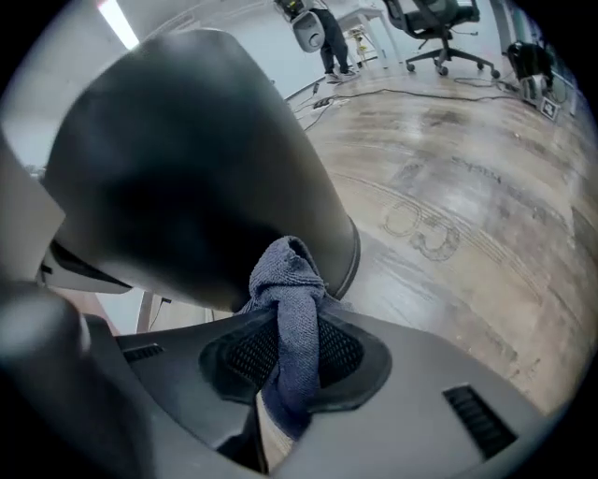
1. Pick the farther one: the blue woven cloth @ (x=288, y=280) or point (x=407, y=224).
That would be point (x=407, y=224).
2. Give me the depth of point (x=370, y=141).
Somewhere near 30.0 cm.
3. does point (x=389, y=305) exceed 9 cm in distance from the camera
Yep.
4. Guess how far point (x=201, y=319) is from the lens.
Depth: 26.9 cm.
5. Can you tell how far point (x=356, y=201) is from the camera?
It's 23.5 cm away.
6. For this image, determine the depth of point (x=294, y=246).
About 10.1 cm from the camera.
